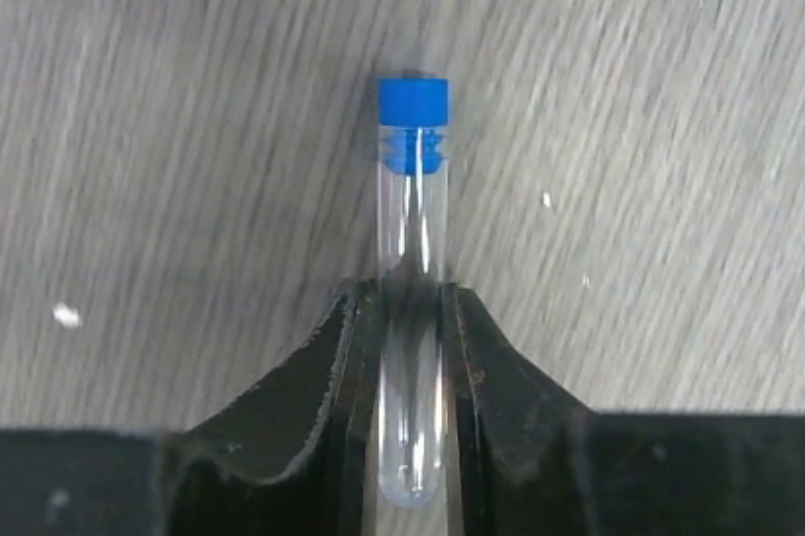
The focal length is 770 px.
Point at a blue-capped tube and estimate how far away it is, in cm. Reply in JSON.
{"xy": [411, 101], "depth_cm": 13.5}
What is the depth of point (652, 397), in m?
0.160
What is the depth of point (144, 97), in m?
0.143
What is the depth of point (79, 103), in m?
0.142
